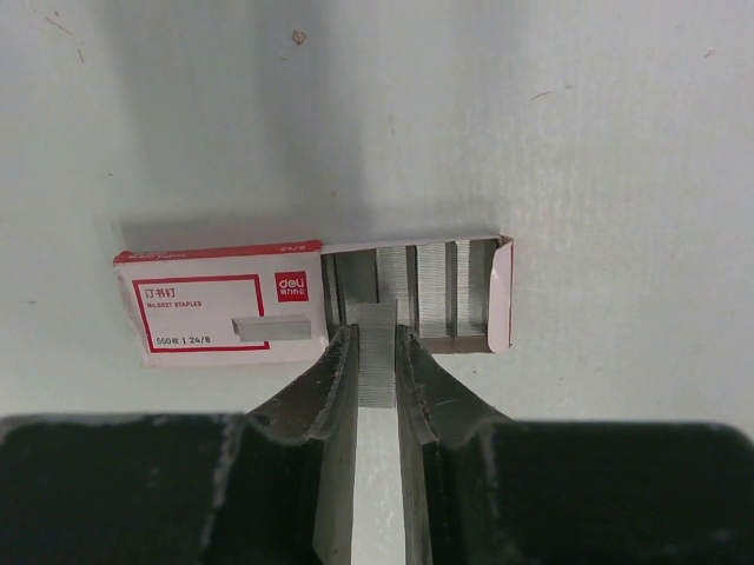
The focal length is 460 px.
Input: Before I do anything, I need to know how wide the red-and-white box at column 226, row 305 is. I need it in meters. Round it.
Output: Roughly 0.04 meters.
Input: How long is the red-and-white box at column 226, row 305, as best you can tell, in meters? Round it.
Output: Roughly 0.06 meters.
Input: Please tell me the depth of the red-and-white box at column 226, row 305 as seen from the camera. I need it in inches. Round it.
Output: Roughly 6 inches.
